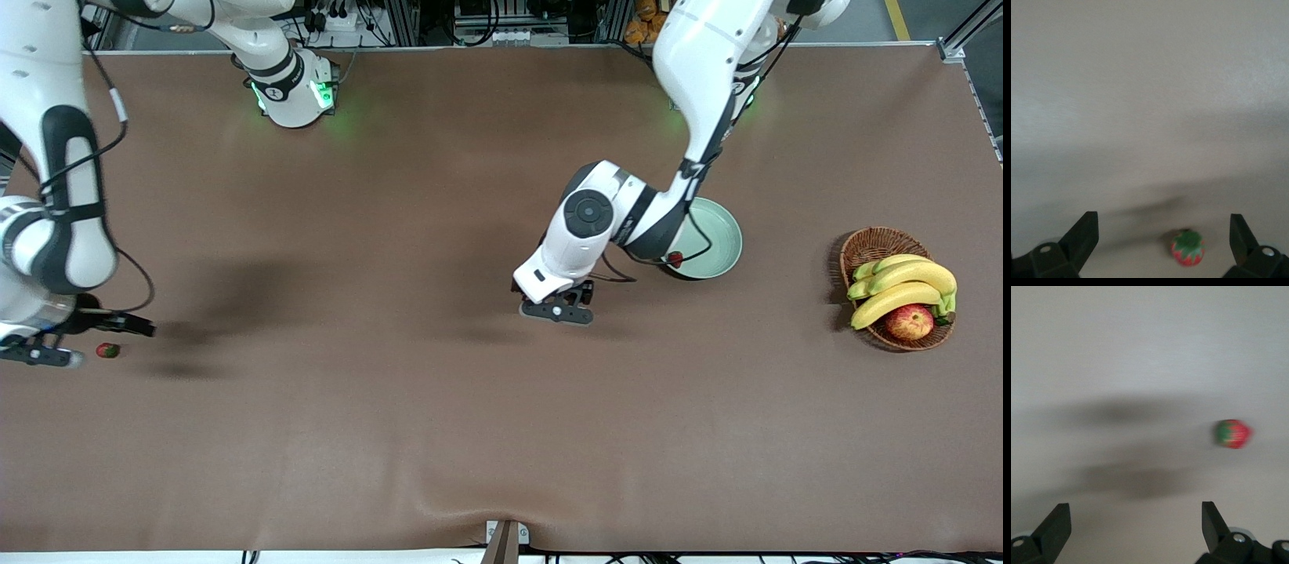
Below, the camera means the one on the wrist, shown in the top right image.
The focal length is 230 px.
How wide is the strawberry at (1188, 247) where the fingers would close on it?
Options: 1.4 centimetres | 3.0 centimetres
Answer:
3.0 centimetres
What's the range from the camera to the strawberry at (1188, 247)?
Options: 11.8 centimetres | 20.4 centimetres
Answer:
20.4 centimetres
